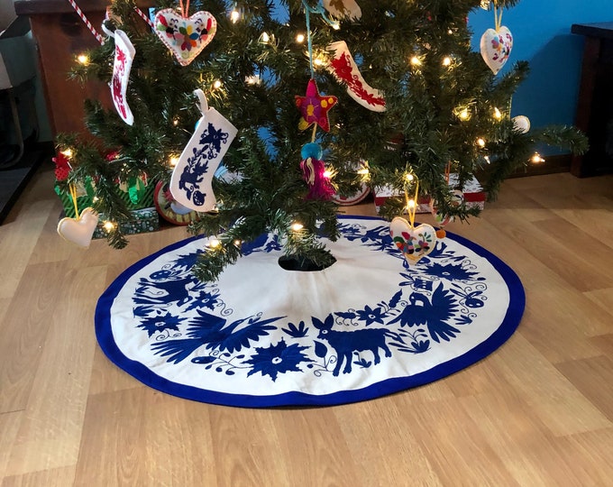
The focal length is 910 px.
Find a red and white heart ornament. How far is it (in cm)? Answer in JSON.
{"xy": [497, 43], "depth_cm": 158.3}
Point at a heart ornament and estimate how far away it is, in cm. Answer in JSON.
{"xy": [185, 32], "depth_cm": 146.1}
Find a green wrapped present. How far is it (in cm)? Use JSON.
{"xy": [134, 225], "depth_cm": 213.7}
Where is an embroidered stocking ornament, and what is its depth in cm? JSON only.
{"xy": [202, 159], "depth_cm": 148.6}
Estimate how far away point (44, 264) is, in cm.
199.9
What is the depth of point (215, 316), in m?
1.727
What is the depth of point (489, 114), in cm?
164.2
